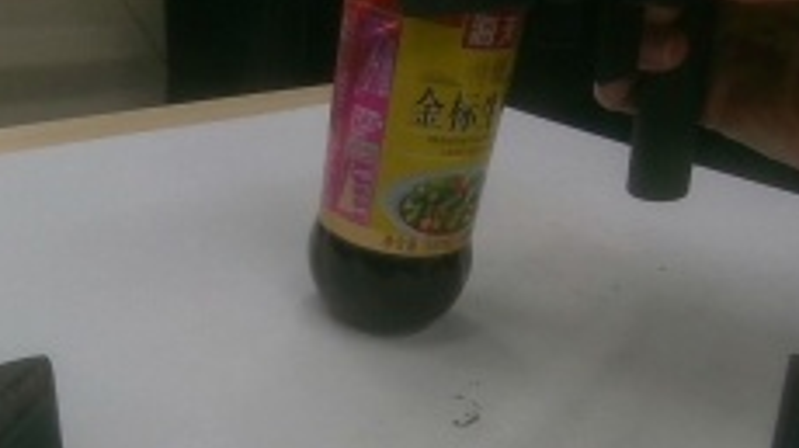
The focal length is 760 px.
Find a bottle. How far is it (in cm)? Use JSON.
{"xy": [422, 85], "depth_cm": 24.4}
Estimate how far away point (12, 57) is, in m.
1.55
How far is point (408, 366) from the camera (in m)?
0.28
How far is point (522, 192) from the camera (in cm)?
46.0
